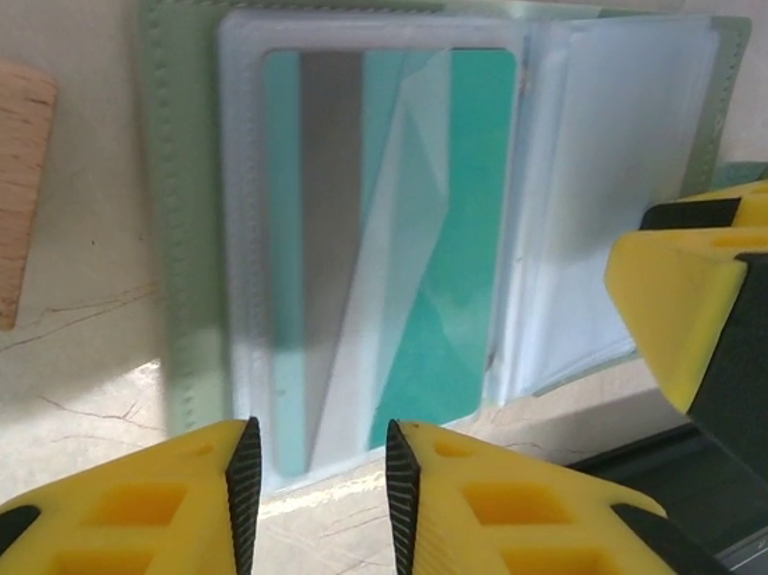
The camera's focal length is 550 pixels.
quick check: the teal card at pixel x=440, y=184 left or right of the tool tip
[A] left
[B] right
B
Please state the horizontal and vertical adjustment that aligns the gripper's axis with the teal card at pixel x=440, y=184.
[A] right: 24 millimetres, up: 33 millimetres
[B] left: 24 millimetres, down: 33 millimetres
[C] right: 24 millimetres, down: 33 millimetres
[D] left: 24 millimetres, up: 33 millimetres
A
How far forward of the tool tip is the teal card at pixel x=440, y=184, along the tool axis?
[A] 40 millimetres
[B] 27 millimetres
A
